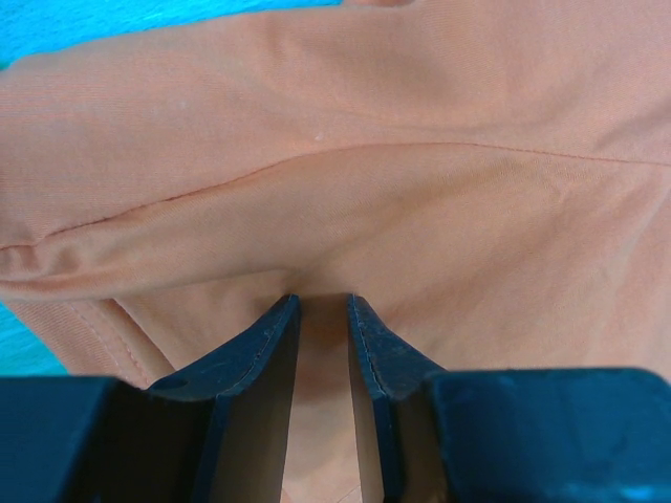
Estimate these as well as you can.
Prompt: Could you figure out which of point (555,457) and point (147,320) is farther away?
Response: point (147,320)

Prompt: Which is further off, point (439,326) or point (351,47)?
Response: point (439,326)

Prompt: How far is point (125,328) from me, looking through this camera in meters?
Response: around 0.143 meters

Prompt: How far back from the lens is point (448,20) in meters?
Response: around 0.127 meters

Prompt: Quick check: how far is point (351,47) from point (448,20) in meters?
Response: around 0.032 meters

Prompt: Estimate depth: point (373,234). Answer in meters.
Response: around 0.148 meters

